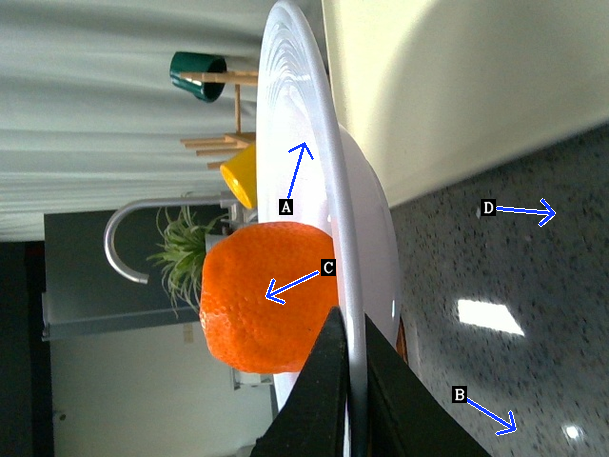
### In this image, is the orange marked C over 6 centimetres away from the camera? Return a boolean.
true

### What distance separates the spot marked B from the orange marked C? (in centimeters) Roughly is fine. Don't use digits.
fifteen centimetres

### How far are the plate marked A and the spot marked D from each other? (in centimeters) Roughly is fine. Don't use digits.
twelve centimetres

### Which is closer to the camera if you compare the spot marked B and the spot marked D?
the spot marked D

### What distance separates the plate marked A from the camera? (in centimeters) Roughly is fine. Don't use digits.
twenty centimetres

